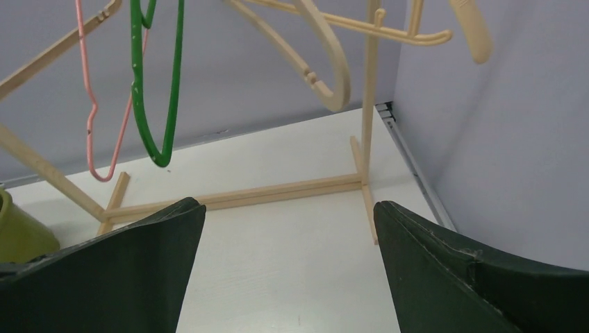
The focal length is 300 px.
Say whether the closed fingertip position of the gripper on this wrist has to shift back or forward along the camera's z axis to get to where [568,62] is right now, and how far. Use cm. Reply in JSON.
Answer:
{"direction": "forward", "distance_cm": 16.3}

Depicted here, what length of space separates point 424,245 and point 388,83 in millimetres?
773

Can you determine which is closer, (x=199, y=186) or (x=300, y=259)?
(x=300, y=259)

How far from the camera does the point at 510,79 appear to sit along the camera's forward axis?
39.6 centimetres

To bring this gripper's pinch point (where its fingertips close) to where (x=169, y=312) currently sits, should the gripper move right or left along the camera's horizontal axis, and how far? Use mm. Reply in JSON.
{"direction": "left", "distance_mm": 42}

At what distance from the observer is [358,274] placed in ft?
1.79

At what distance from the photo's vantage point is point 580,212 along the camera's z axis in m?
0.33

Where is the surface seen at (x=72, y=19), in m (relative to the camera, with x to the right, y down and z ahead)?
(-0.415, -0.277, 0.559)

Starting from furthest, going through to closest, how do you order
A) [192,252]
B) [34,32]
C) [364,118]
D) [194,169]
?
[194,169] → [34,32] → [364,118] → [192,252]

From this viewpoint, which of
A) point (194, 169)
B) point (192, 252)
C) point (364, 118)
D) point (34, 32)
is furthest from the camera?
point (194, 169)

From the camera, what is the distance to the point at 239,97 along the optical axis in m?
0.76

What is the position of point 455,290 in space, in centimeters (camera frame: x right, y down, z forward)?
(4.1, 3.2, 7.5)

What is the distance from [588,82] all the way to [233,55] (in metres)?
0.59

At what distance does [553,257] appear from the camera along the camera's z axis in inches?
15.13

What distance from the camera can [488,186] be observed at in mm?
489

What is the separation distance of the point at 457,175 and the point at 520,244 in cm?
17.2

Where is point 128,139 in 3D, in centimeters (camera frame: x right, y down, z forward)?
(-44.3, -7.1, 80.9)

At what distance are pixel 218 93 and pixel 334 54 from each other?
0.58 metres

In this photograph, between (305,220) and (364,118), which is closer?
(364,118)

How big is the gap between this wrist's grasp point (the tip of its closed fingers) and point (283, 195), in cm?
51.5

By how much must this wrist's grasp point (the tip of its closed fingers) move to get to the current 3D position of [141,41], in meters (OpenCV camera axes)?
(-0.131, -0.128, 0.114)

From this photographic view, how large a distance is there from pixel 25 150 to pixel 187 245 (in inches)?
22.17

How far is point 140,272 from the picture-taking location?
8.8 cm

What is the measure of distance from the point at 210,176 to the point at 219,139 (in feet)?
0.44

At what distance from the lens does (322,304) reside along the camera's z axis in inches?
20.55

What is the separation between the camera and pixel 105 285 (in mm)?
71

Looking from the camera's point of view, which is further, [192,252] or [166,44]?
[166,44]
